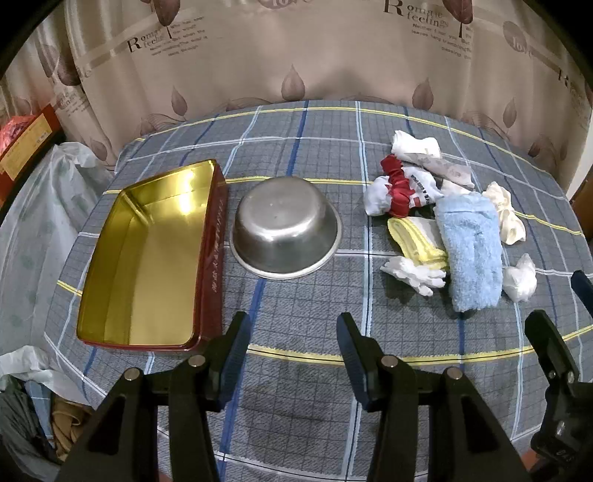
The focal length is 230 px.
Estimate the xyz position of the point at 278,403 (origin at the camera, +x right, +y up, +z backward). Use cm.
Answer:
(-1.2, -12.4, -16.2)

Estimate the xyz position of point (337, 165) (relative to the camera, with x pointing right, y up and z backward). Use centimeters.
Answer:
(6.5, 13.1, -30.6)

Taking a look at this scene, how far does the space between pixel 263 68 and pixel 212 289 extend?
0.441m

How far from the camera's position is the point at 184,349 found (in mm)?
150

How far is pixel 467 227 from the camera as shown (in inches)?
6.22

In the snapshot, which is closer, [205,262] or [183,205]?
[205,262]

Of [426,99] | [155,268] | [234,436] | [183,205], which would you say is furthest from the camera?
[426,99]

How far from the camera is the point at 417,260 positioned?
7.06 inches

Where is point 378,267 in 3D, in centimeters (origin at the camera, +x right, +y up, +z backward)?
(8.7, -1.3, -21.8)

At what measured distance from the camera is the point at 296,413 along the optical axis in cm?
15.6

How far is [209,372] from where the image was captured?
7.0cm

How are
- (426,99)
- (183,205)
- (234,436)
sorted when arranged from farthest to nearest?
1. (426,99)
2. (183,205)
3. (234,436)

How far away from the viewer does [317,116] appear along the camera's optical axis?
37.9 cm

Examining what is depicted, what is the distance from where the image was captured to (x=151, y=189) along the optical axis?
0.289 meters

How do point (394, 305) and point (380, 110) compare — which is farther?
point (380, 110)

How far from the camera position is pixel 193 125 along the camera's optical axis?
43.4cm

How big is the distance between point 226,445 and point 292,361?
0.102m

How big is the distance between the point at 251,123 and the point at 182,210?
236 mm

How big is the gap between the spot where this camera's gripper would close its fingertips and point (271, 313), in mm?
80

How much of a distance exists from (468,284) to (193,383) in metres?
0.206

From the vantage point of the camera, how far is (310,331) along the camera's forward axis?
0.194 meters

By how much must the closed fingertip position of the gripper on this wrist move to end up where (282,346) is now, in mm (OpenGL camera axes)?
(-8, -46, -59)

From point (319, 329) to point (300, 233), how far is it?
0.089 m

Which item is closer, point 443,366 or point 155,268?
point 443,366

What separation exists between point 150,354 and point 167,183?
9.23 inches

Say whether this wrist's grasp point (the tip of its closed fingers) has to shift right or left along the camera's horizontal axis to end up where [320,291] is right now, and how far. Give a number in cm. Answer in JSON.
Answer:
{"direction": "right", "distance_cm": 2.6}

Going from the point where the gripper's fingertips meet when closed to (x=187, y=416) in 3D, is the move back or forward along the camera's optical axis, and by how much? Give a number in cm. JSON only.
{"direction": "back", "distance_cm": 8.2}
